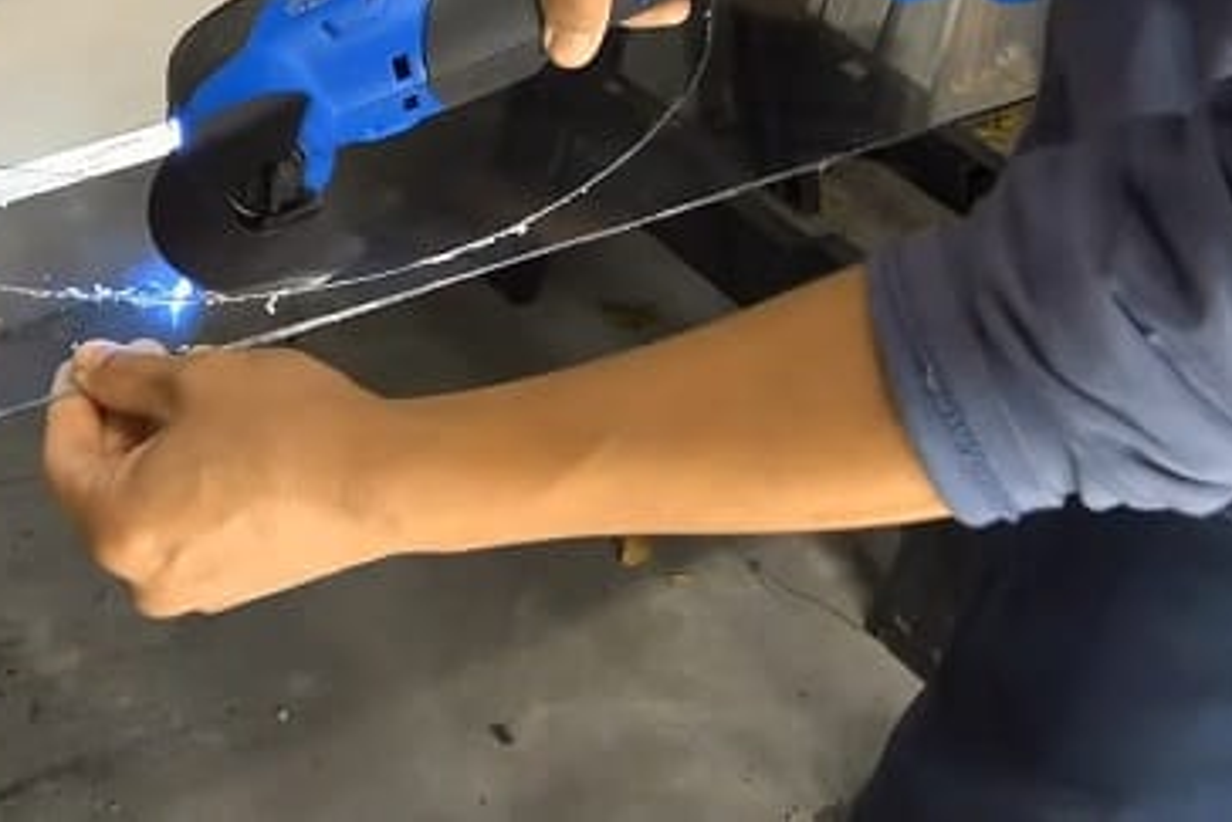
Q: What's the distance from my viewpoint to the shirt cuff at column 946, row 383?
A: about 81.8 cm
